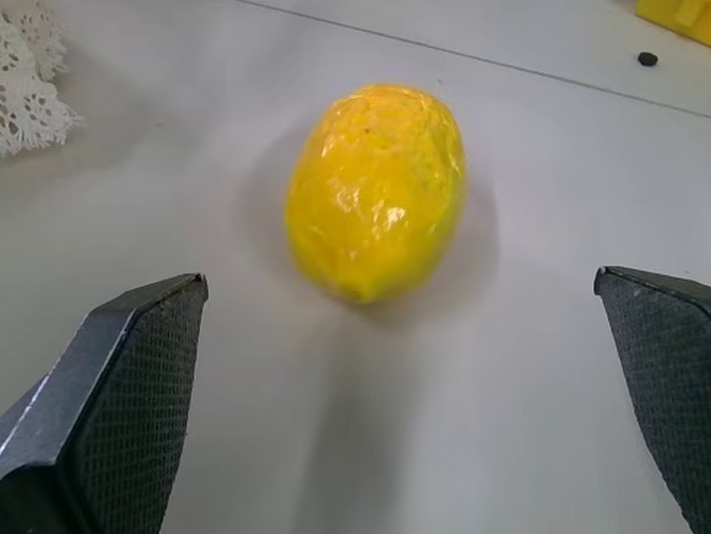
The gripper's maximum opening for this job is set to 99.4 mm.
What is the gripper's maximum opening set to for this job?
The maximum opening is set to 99.4 mm.
Give the depth of the glossy yellow lemon-shaped toy fruit near (x=374, y=190) relative to the camera.
14.2 cm
How far apart, point to point, are the point at (x=109, y=327) and the glossy yellow lemon-shaped toy fruit near (x=374, y=190)?
8.4 cm
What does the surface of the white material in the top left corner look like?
It has a lacy pattern of small holes with a scalloped edge.
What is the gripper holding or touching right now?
The gripper isn't holding anything; its jaws are open.
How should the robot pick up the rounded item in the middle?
Grip gently from both sides
If you stretched a string from the point at (x=307, y=243) straight to the point at (x=97, y=404), how long would it be?
9.4 cm
What distance is the point at (x=606, y=15) from the camera at?
36.5 cm
